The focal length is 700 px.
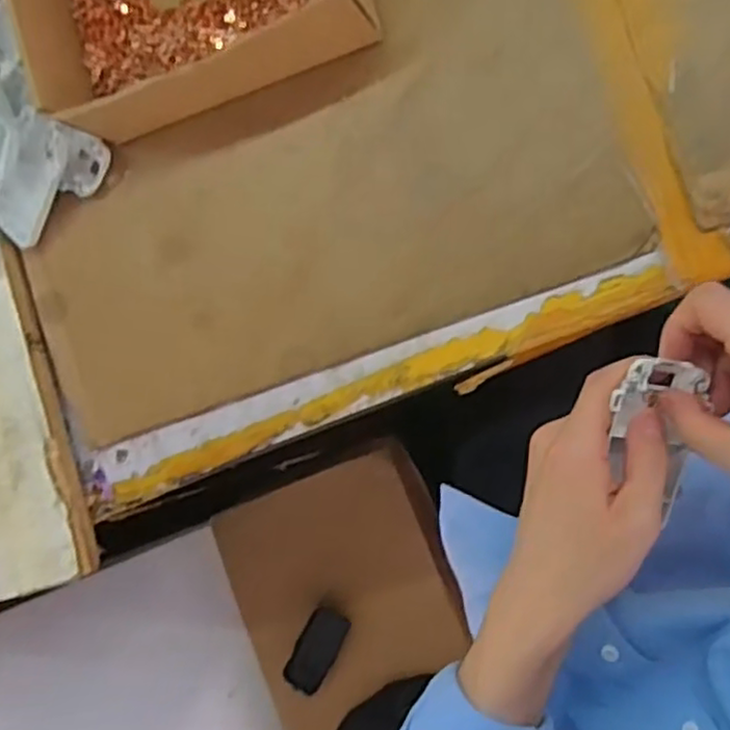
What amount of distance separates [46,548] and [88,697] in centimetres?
29.9

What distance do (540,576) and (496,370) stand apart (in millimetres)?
146

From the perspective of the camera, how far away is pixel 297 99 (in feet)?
1.58

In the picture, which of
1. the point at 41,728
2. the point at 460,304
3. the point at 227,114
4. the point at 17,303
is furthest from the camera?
the point at 41,728

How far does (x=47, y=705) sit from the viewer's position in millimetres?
723

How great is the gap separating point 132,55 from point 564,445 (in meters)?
0.39

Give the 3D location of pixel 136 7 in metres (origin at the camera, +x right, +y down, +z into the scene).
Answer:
(-0.149, -0.243, 0.507)

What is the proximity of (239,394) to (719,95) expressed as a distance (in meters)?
0.36

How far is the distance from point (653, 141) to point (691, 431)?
187 mm

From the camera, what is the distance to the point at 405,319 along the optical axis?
0.47 m

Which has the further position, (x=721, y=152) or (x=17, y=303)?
(x=17, y=303)

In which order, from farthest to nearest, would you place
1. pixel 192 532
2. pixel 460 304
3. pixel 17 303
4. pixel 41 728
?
pixel 192 532 > pixel 41 728 > pixel 17 303 > pixel 460 304

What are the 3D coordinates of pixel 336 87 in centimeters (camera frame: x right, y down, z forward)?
(-1.4, -18.3, 47.3)

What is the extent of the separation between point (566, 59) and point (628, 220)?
105 millimetres

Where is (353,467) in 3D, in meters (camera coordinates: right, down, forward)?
(-0.006, 0.129, 0.904)

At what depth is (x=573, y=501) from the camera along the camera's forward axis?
32.9 cm

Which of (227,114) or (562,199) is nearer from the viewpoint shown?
(562,199)

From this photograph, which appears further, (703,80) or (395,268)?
(395,268)

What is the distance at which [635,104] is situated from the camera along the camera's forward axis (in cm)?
40.0

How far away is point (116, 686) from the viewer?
781 mm

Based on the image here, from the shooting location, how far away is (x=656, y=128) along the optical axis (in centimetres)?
39.6

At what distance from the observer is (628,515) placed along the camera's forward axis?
0.32 metres

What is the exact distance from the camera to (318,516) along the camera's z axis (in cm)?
93.3
